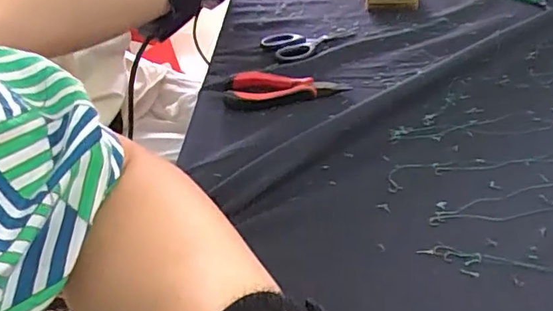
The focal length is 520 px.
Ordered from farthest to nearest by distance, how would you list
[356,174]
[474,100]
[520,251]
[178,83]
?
[178,83] → [474,100] → [356,174] → [520,251]

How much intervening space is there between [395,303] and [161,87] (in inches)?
28.28

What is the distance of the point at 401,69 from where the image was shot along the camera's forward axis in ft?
1.728

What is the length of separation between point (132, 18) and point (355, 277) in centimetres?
32.3

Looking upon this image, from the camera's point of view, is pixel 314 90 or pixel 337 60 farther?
pixel 337 60

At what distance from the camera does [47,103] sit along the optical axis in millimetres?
273

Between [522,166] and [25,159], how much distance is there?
0.334m

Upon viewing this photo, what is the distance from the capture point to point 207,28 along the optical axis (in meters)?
1.177

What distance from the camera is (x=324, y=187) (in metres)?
0.381

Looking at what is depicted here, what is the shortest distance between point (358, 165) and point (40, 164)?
0.230 meters

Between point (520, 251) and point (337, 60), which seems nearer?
point (520, 251)

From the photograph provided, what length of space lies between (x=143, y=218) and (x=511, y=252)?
8.74 inches

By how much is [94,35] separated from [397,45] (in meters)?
0.311

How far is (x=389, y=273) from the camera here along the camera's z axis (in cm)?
31.5

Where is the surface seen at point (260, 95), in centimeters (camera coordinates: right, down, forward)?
(-1.3, -5.5, 47.0)

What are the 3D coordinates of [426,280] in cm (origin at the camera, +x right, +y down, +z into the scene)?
(9.1, 7.6, 31.0)

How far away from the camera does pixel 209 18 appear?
1144 millimetres

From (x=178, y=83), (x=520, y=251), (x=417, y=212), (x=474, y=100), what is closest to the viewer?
(x=520, y=251)

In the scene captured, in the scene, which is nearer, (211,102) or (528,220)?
(528,220)

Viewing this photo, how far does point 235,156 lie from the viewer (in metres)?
0.406

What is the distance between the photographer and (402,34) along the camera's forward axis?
58.6cm

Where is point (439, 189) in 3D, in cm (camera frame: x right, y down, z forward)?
(12.2, 2.6, 37.4)

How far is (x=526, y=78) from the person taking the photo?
49.0 cm
